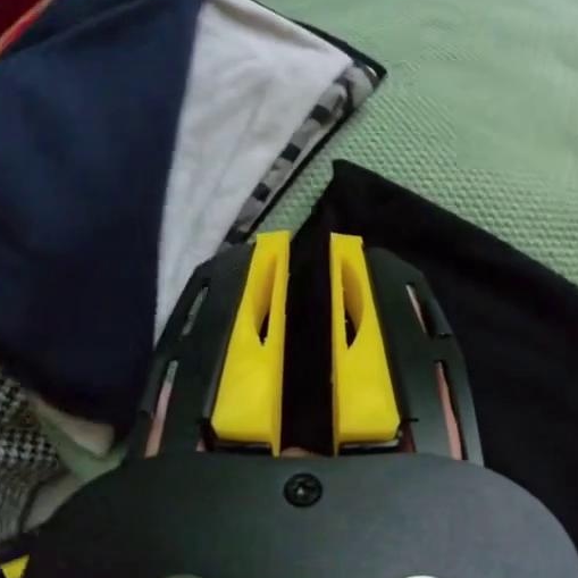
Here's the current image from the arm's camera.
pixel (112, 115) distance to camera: 14.9 cm.
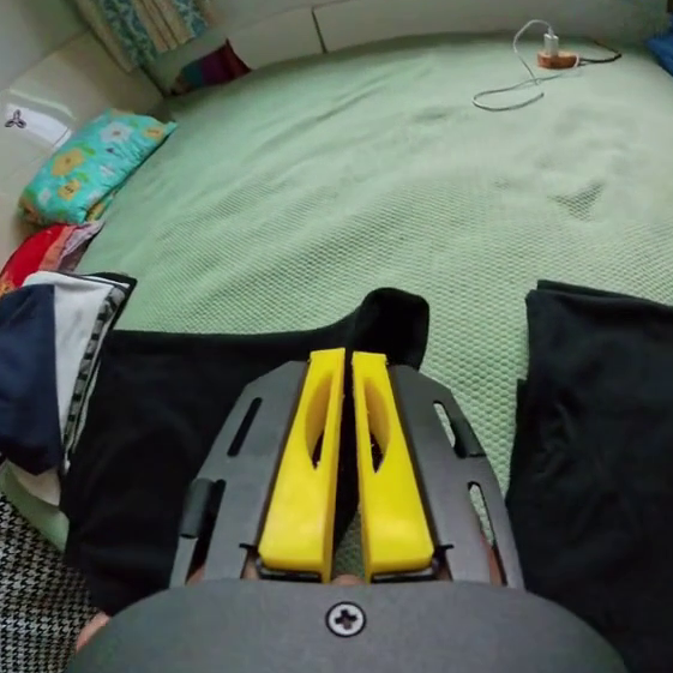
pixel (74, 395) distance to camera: 41.3 cm.
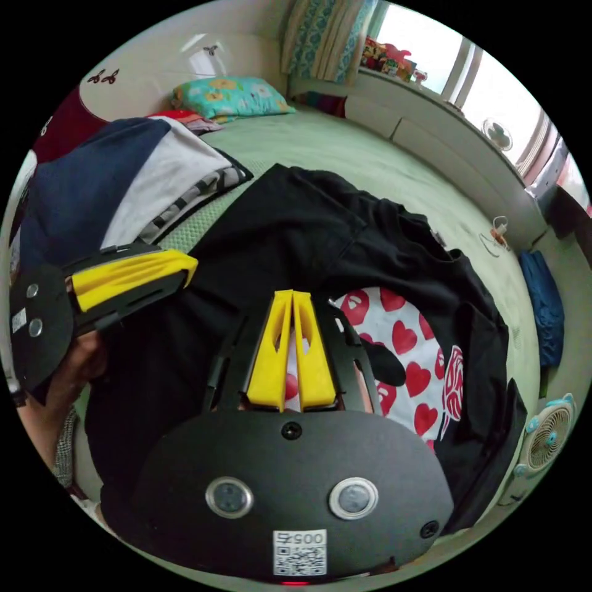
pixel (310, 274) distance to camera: 16.2 cm.
